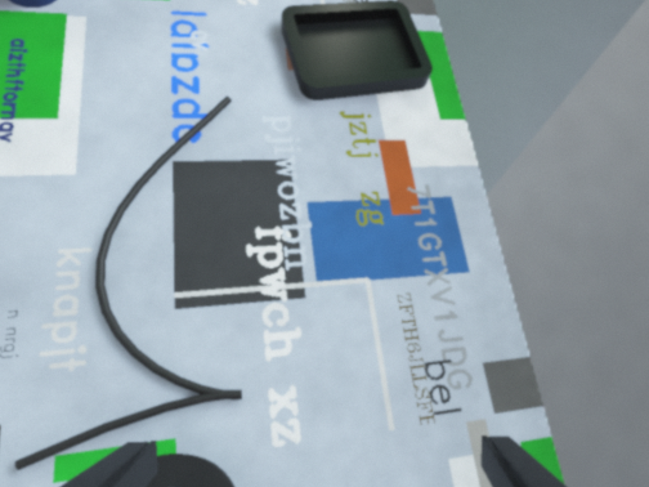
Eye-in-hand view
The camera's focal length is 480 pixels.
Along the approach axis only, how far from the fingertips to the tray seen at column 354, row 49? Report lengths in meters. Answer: ~0.209 m
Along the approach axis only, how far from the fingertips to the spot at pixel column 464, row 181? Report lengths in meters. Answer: ~0.177 m
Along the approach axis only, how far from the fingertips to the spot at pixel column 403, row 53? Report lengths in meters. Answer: ~0.215 m
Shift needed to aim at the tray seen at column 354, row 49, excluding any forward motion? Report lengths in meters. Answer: 0.012 m to the right, then 0.194 m up
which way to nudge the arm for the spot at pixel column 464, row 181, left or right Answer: Right
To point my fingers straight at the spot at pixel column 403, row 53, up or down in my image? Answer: Up
